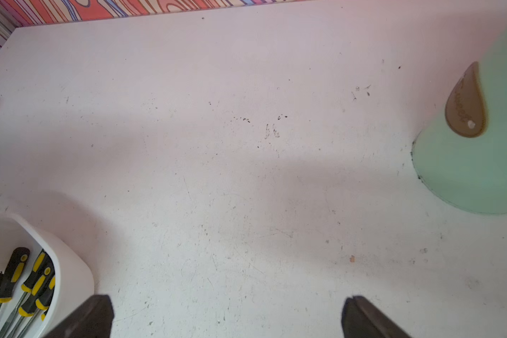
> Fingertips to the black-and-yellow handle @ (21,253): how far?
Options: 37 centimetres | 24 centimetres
37 centimetres
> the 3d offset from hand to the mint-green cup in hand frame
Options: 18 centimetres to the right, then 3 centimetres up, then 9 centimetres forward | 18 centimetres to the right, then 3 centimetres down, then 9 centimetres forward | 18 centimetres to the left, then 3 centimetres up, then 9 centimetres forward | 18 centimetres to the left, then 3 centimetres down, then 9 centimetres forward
18 centimetres to the right, then 3 centimetres up, then 9 centimetres forward
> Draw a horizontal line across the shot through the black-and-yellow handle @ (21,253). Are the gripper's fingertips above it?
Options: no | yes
no
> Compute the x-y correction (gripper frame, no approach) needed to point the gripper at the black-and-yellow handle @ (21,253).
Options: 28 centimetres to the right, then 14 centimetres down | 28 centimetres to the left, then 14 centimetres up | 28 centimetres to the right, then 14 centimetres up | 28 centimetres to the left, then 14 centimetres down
28 centimetres to the left, then 14 centimetres down
